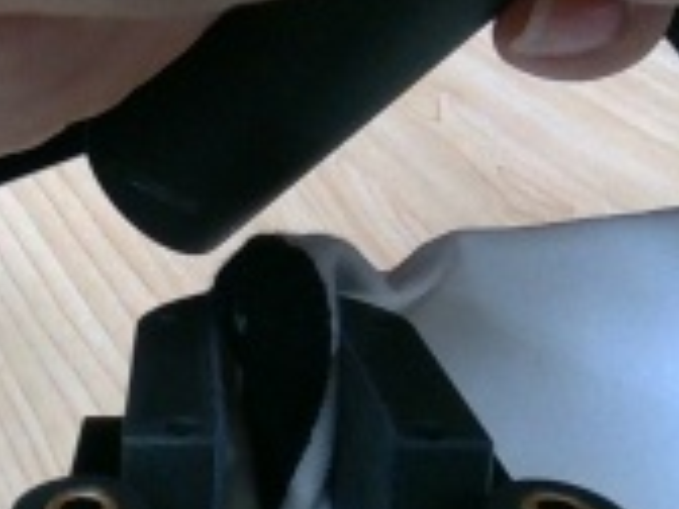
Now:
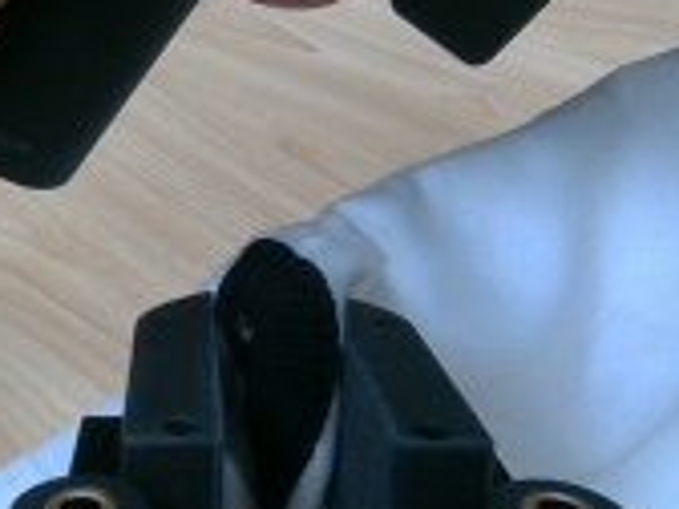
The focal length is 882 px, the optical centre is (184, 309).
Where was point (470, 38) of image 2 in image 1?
moved
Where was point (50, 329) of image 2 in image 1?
out of view
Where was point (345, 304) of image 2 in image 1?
moved
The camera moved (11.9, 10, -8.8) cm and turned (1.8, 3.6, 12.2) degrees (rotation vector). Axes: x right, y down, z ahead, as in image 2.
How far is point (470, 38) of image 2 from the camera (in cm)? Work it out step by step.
Match in image 1: it moved, so can't triangulate
Depth by eye ≈ 9.5 cm
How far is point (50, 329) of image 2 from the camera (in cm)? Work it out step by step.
Match in image 1: out of view, so can't triangulate
Depth by eye ≈ 27.6 cm
